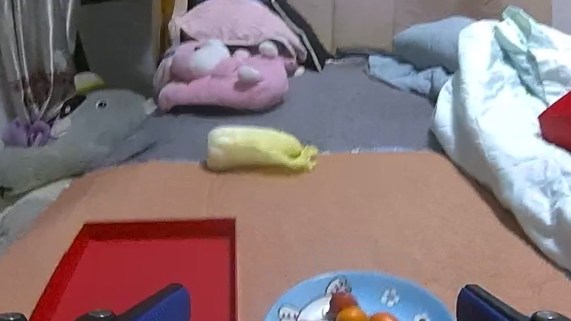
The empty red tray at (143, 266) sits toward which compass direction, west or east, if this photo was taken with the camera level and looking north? west
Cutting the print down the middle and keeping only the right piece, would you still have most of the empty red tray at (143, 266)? no
